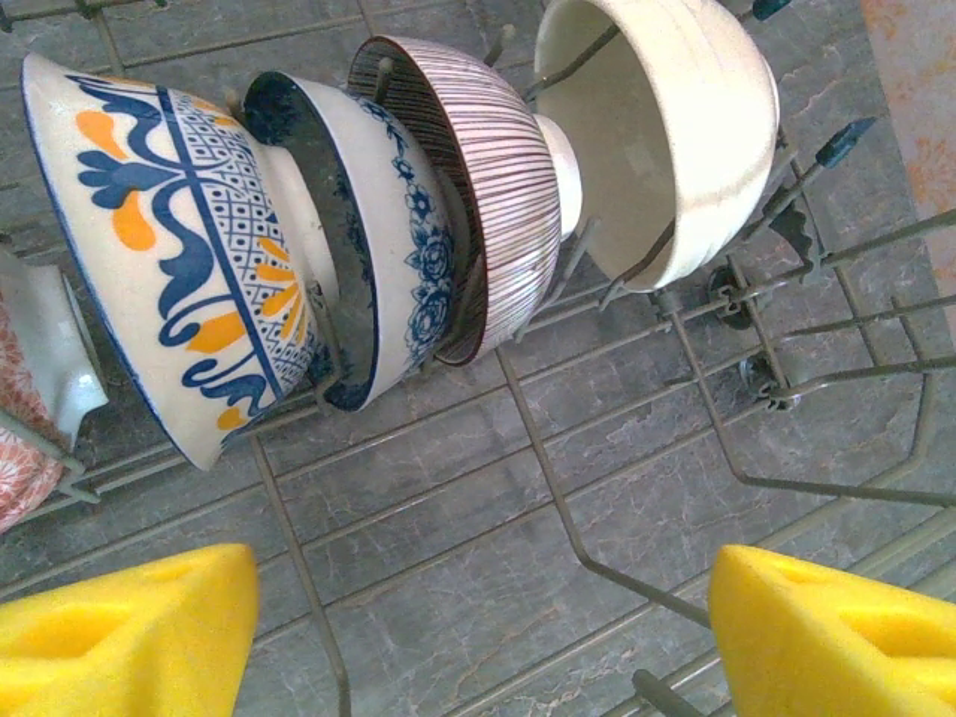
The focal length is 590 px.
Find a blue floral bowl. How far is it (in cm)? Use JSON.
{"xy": [369, 175], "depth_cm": 15.6}
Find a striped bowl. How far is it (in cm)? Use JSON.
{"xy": [472, 126], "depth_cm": 15.8}
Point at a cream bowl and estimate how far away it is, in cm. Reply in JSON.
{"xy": [668, 115], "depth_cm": 16.8}
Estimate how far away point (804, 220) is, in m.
0.254
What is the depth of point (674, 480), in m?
0.306
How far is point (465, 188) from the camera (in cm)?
17.5
